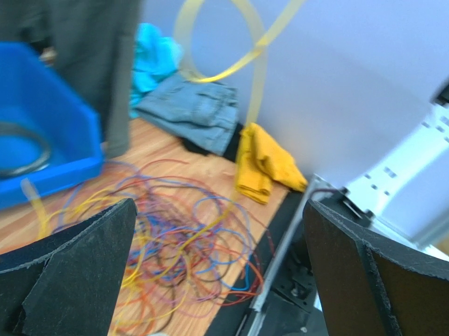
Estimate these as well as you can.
Comparing the spot at pixel [315, 168] and the spot at pixel [295, 215], the more distant object is the spot at pixel [315, 168].
Comparing the spot at pixel [234, 319] and the spot at pixel [384, 297], the more distant object is the spot at pixel [234, 319].
Comparing the spot at pixel [389, 261] and the spot at pixel [66, 171], the more distant object is the spot at pixel [66, 171].
The spot at pixel [384, 297] and the spot at pixel [236, 138] are 0.667 meters apart.
